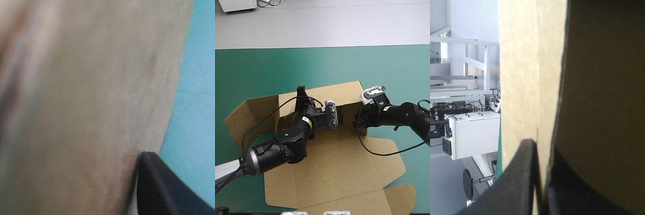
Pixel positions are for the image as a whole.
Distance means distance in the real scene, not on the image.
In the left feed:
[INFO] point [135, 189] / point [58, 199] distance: 7.8 cm.
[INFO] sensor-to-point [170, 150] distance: 20.0 cm.
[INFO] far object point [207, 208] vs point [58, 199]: Point [207, 208].
